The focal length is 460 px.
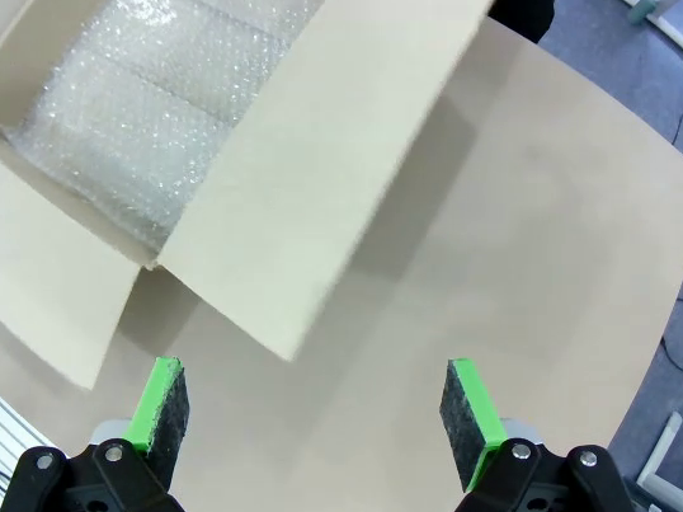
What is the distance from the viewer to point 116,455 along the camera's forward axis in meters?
0.086

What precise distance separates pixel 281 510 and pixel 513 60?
19.16 inches

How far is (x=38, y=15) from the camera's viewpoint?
0.347 meters

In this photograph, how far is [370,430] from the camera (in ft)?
1.253

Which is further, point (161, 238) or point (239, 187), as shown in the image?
point (161, 238)

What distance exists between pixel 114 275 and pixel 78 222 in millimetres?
48

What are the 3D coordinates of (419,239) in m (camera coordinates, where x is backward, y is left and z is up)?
(-0.393, -0.068, 0.014)

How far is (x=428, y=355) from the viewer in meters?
0.386

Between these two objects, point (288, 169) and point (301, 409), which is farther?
point (301, 409)

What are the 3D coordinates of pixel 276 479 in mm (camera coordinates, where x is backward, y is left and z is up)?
(-378, 58, -203)

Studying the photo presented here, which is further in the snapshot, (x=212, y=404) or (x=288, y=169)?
(x=212, y=404)

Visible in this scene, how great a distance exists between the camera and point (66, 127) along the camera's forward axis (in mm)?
391

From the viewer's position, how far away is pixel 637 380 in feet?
1.263

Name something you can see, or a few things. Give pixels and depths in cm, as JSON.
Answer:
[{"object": "brown table", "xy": [541, 230], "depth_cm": 39.5}]

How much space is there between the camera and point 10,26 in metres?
0.320

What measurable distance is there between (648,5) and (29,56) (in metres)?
1.845

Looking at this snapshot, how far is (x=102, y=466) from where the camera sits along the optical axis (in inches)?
3.20

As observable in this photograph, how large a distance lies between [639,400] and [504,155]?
1369 mm
